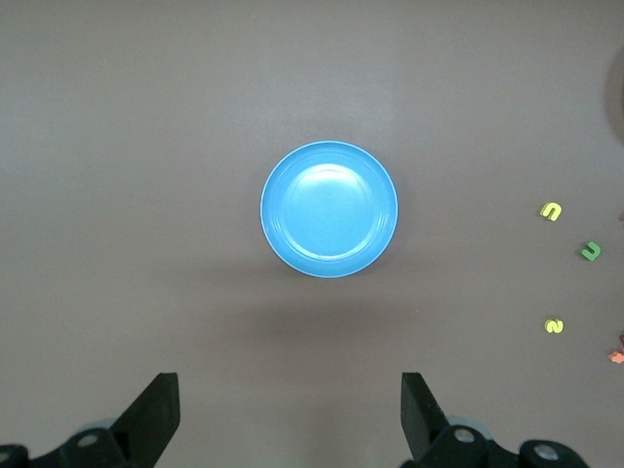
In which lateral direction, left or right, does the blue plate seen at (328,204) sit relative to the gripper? right
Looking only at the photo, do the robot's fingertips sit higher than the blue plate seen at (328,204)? no
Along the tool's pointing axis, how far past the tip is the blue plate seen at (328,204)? approximately 40.5 centimetres
